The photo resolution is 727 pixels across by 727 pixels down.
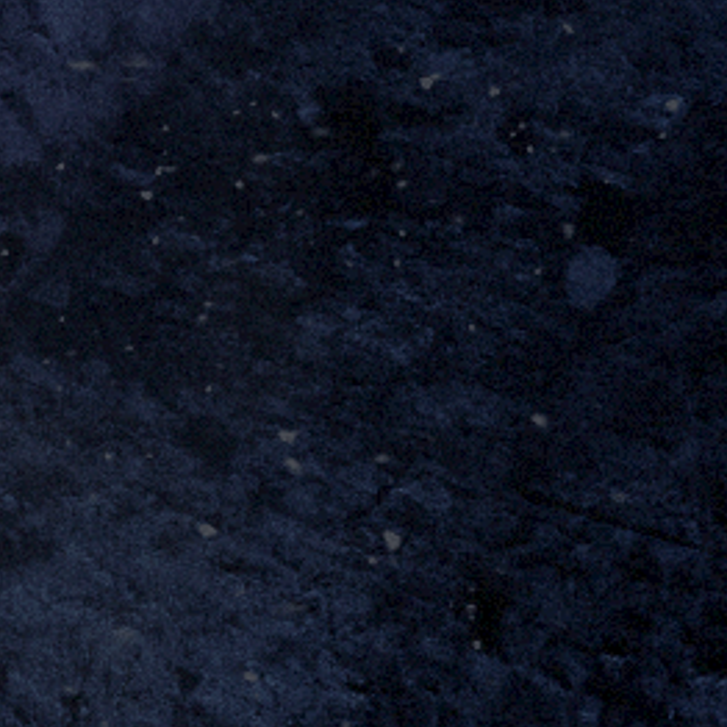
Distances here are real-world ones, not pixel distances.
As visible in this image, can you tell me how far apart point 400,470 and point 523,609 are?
24.5 inches

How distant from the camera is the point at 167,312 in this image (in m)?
3.36

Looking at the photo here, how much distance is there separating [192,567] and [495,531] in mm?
989

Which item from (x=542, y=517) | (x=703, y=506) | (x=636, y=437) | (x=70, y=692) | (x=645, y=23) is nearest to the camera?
(x=703, y=506)

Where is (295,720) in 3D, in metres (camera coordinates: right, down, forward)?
(-0.18, 1.08, 2.75)

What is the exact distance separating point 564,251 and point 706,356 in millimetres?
775

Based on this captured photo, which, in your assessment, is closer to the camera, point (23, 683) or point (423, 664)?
point (423, 664)

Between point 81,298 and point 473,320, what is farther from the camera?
point 81,298

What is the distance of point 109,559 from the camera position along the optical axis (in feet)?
10.2

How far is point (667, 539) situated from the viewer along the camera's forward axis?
2.20 metres

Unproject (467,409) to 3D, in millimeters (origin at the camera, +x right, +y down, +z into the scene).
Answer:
(357, 153, 2904)

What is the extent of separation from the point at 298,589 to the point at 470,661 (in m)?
0.60

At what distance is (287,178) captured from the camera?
11.2 ft

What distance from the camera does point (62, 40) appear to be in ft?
10.8

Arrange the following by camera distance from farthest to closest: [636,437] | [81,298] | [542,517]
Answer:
[81,298] > [542,517] > [636,437]

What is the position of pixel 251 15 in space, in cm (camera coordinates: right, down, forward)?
(-41, -138, 372)

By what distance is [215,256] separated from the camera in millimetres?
3385

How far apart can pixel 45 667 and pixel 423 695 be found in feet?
4.03

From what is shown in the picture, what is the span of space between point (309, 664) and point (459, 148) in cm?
184

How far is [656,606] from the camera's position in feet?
7.03

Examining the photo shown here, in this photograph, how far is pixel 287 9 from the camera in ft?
12.1

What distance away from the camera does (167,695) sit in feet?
9.49

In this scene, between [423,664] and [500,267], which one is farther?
[500,267]
